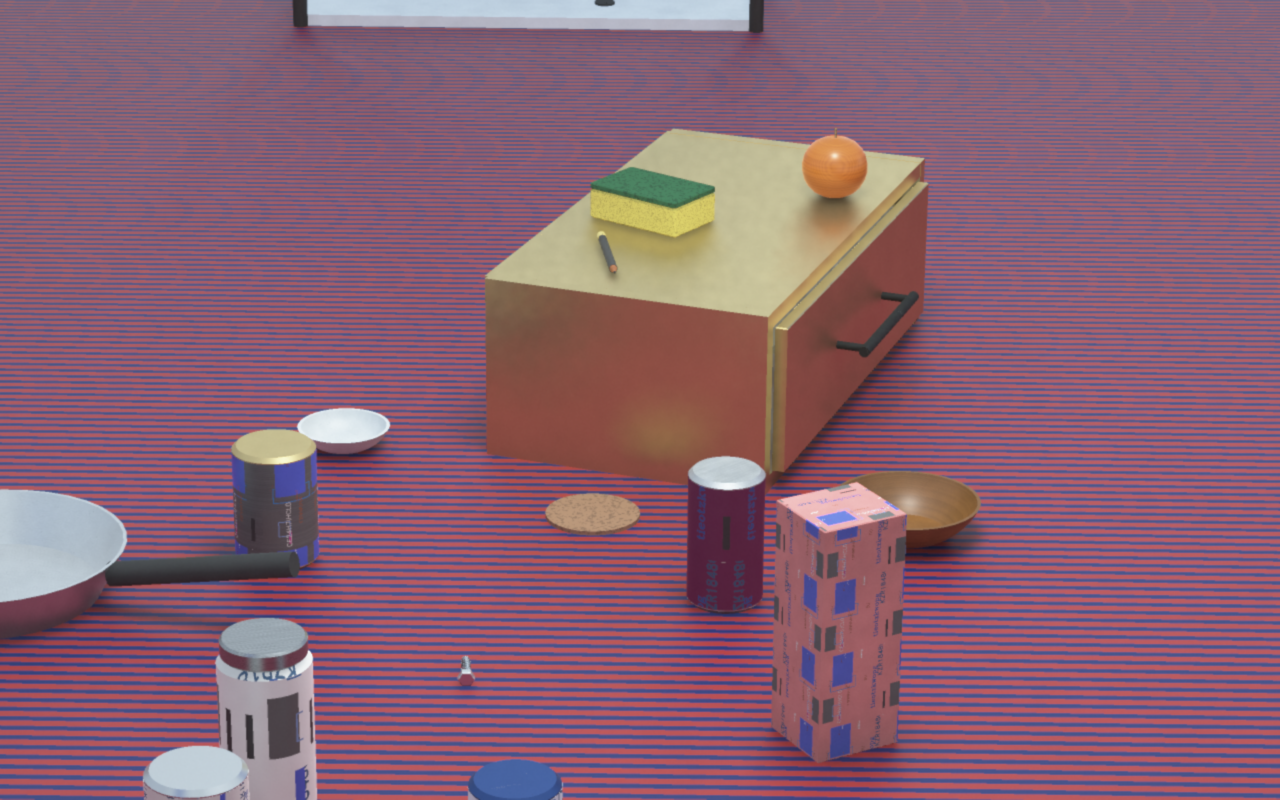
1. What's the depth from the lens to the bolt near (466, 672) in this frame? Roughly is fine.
roughly 2.7 metres
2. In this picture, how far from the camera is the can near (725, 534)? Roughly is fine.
roughly 2.8 metres
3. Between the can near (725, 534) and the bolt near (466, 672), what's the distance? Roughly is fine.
roughly 0.3 metres
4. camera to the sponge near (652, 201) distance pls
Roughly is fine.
roughly 3.2 metres
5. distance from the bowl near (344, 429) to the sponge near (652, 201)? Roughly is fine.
roughly 0.4 metres
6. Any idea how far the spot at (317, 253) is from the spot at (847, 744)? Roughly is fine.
roughly 1.3 metres
